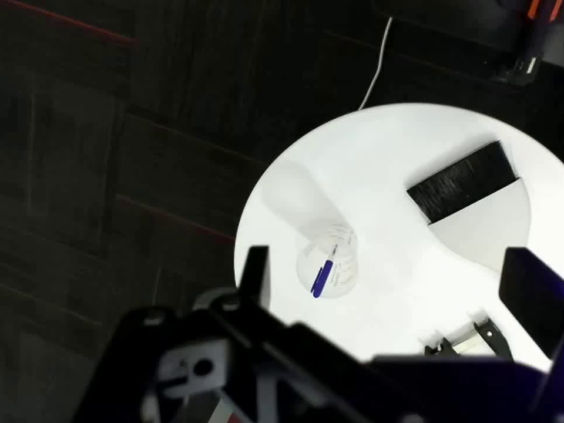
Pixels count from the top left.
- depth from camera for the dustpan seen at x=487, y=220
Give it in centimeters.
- The camera is 64.3 centimeters from the dustpan seen at x=487, y=220.
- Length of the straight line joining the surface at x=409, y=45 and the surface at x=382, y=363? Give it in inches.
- Straight line: 50.0 inches.
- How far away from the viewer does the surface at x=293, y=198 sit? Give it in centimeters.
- Depth: 70.4 centimeters.
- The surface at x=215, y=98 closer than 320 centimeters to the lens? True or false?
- True
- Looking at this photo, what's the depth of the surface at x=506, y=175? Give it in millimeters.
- 616 millimeters, roughly.
